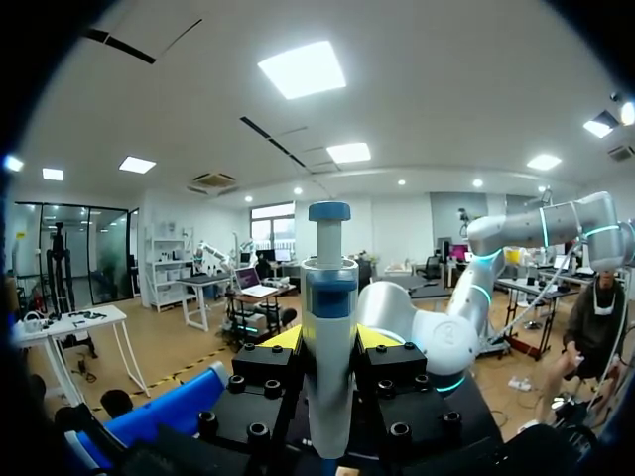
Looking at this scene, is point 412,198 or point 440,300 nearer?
point 440,300

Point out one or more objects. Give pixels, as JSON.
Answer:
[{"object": "pipette", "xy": [328, 298]}]

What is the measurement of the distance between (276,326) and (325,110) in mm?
2694

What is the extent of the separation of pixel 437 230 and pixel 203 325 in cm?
538.6

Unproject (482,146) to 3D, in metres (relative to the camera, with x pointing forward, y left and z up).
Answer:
(2.248, -2.320, 1.532)

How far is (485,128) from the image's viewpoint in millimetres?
1784

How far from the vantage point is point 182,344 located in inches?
79.28

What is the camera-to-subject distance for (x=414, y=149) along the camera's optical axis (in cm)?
277.7

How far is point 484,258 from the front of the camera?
0.451 metres

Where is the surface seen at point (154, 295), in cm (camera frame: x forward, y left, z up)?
(305.8, 346.1, -93.5)

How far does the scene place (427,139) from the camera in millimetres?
2422

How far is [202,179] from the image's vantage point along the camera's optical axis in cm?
343.6

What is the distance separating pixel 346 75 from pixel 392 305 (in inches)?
74.38

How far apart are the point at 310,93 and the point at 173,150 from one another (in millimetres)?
2055

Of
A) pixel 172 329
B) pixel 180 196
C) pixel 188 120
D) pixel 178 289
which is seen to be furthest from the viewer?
pixel 180 196

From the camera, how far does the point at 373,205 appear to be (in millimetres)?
5281

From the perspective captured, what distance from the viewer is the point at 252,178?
3885 millimetres

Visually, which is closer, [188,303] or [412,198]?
[188,303]
